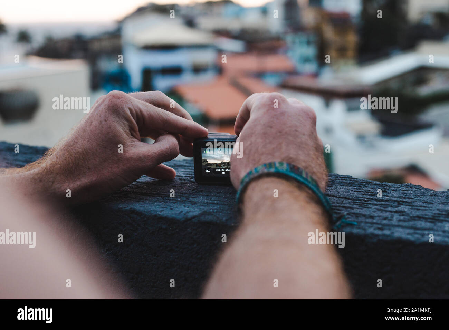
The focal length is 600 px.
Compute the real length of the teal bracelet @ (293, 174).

8.2 cm

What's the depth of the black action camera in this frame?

51.1 cm

